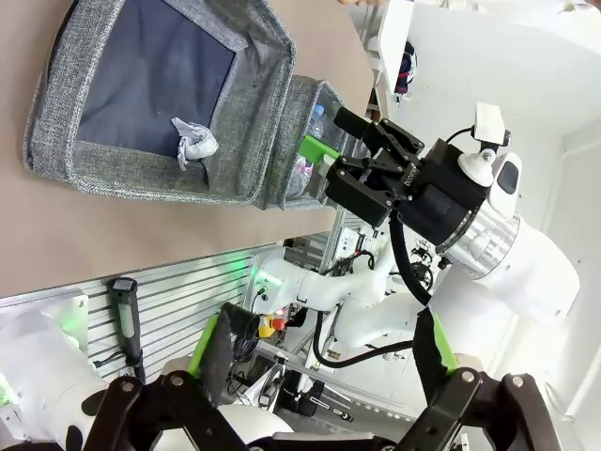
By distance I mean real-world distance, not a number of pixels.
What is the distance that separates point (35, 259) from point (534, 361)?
3.315 metres

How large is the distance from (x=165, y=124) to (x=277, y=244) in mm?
855

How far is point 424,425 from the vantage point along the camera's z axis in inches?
2.97

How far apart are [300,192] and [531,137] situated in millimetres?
3718

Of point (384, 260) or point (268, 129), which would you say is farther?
point (384, 260)

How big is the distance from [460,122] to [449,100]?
0.302 m

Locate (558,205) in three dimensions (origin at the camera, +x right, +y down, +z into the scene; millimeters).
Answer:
(2727, -276, 2945)

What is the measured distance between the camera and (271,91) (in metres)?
0.423

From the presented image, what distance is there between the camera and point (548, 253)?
29.0 centimetres

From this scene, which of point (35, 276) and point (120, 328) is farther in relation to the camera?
point (120, 328)

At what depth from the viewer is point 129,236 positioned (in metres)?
0.349

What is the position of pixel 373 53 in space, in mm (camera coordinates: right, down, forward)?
(281, -726, 1246)

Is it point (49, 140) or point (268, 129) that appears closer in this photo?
point (49, 140)

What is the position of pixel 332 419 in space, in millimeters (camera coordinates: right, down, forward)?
(313, 2079, 3364)

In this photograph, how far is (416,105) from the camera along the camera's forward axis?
12.021 feet

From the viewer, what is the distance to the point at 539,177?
3.181m

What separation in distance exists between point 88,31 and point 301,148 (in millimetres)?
211

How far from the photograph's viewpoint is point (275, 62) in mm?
419

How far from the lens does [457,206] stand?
293mm

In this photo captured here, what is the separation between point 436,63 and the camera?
2986 millimetres

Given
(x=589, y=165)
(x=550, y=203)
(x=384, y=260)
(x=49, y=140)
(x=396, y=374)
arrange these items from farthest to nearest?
1. (x=396, y=374)
2. (x=550, y=203)
3. (x=589, y=165)
4. (x=384, y=260)
5. (x=49, y=140)

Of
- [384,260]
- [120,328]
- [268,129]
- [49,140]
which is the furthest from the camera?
[384,260]

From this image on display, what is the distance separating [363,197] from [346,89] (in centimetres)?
70.6
